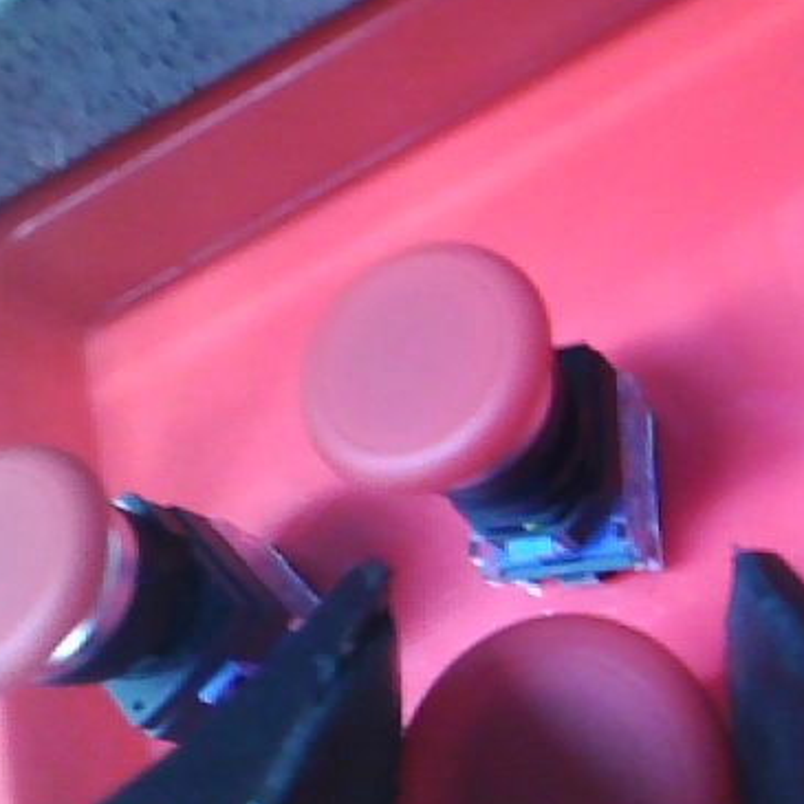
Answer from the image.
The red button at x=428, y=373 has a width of 1.4in.
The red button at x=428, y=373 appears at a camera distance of 5.9in.
